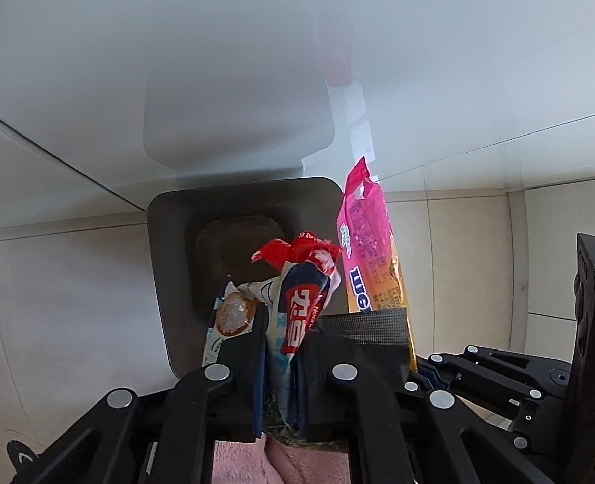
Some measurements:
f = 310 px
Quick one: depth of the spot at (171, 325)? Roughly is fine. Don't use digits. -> twenty-seven centimetres
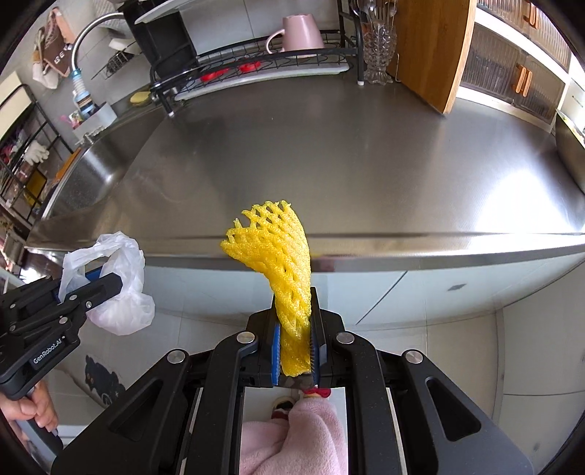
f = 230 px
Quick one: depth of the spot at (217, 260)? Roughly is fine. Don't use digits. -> twenty-one centimetres
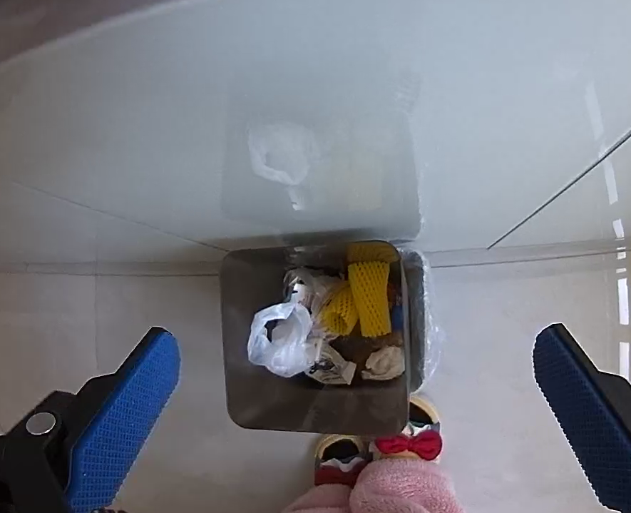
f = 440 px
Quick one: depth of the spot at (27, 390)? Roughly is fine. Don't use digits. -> ninety-eight centimetres
